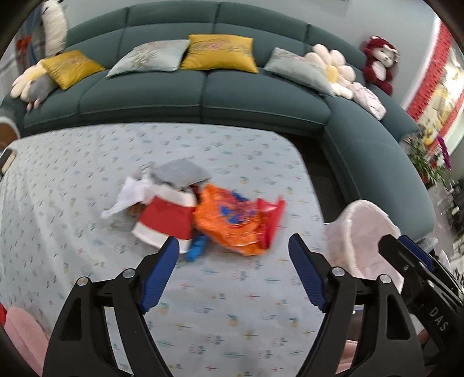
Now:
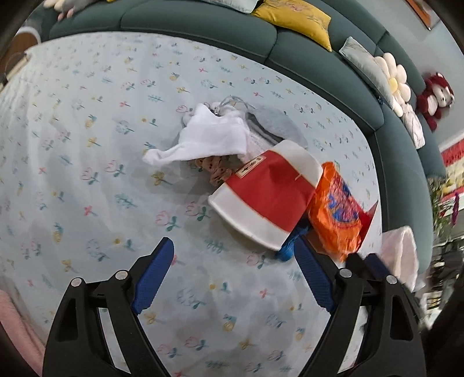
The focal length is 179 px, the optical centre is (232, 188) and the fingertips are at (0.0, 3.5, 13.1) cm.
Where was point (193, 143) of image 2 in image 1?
[121, 202]
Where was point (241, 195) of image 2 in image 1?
[148, 224]
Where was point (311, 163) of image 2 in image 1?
[174, 194]
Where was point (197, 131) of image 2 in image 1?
[123, 194]
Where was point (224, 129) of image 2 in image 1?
[132, 190]
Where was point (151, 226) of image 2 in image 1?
[112, 252]
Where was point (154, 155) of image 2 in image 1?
[105, 213]
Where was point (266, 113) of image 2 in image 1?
[162, 169]
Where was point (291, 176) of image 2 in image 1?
[165, 206]
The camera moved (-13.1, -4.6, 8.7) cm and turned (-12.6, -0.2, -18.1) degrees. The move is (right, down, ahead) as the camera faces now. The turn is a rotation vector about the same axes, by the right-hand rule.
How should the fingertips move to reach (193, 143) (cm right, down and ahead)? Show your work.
Same point in image 1: (121, 202)
Lens distortion: too large to triangulate
Estimated depth ≈ 14.9 cm
Right of the camera ≈ -3.4 cm
Down from the camera ≈ -3.9 cm
From the fingertips = (right, down, depth) − fingertips = (-3.4, -3.9, 14.9) − (0.0, 3.5, 13.1) = (-3.4, -7.4, 1.8) cm
Would closing now pinch that exact spot? no
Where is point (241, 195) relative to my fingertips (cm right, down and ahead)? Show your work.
Same point in image 1: (148, 224)
Lens distortion: too large to triangulate
Estimated depth ≈ 14.2 cm
Right of the camera = (x − centre x) × depth ÷ focal length = (241 − 232) × 14.2 ÷ 179 = 0.7 cm
Down from the camera = (y − centre y) × depth ÷ focal length = (195 − 188) × 14.2 ÷ 179 = 0.6 cm
From the fingertips = (right, down, depth) − fingertips = (0.7, 0.6, 14.2) − (0.0, 3.5, 13.1) = (0.7, -2.9, 1.1) cm
Would closing now pinch that exact spot? no
